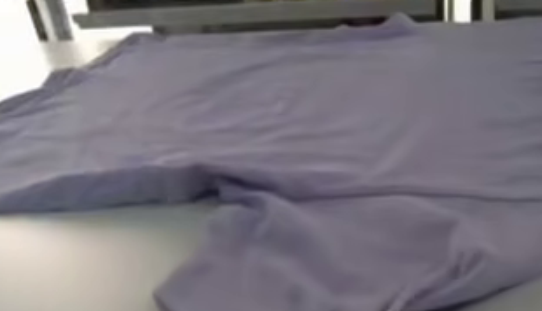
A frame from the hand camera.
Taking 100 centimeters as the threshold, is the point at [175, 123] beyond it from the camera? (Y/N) N
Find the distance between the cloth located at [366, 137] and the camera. 40.8 centimeters
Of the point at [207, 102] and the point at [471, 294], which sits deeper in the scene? the point at [207, 102]
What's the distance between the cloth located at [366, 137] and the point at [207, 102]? 18.1 centimeters
